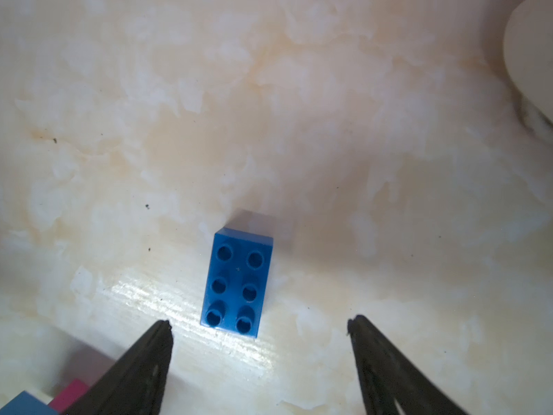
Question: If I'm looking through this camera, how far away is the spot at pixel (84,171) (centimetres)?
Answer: 14.5 centimetres.

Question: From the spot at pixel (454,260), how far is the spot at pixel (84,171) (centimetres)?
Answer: 23.9 centimetres.

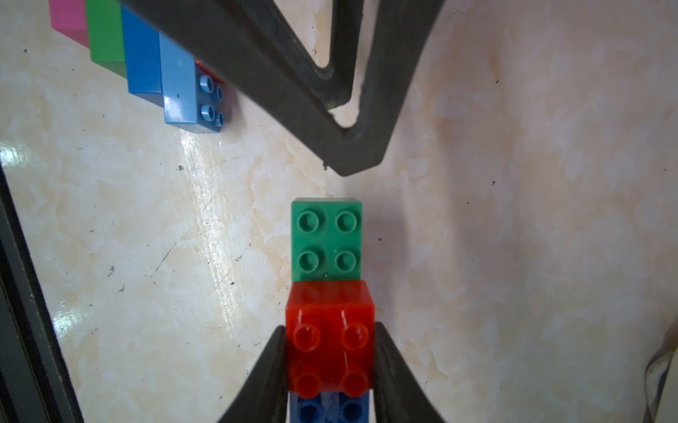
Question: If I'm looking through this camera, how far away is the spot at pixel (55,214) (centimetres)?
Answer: 16.8 centimetres.

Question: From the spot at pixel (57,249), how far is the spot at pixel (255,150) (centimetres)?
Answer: 15.5 centimetres.

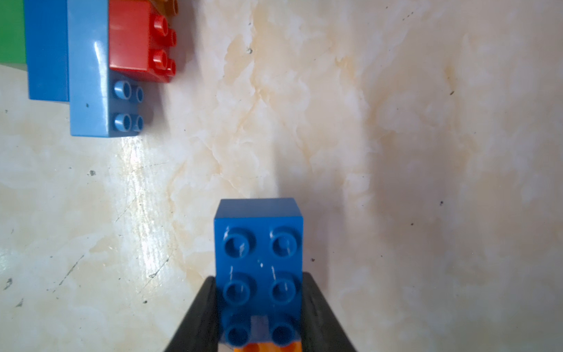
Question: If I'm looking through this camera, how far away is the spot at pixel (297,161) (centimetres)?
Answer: 15.9 centimetres.

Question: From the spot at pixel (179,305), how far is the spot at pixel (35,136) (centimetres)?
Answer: 13.7 centimetres.

